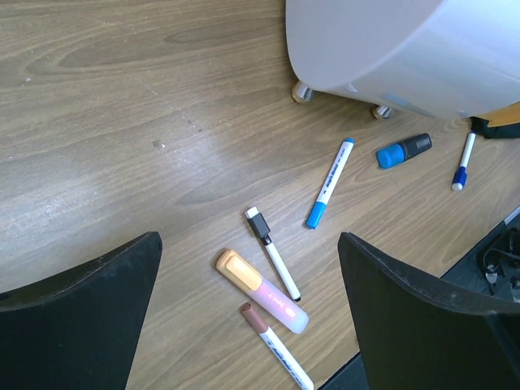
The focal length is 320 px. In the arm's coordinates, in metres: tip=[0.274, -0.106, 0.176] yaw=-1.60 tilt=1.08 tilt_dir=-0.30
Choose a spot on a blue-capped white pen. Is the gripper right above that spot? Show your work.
Blue-capped white pen: pixel (318, 207)
Going straight down, the gripper lands at: (178, 242)
Error right in the picture ~ 0.153 m
Error up in the picture ~ 0.039 m
Picture right, in the arm's axes = (cos(yaw), sin(yaw)) = (cos(-1.60), sin(-1.60)) = (-0.029, -1.000)
Picture up, in the arm's axes = (-sin(yaw), cos(yaw)) = (1.000, -0.029)
Move = error right * picture right + error up * picture up = 0.153 * (-0.029, -1.000) + 0.039 * (1.000, -0.029) = (0.035, -0.154) m
Goal = tip + move = (0.274, -0.106) + (0.035, -0.154) = (0.309, -0.260) m
Distance to move = sqrt(0.035**2 + (-0.154)**2) = 0.158 m
Lined up (within 0.02 m)? 0.158 >= 0.02, so no
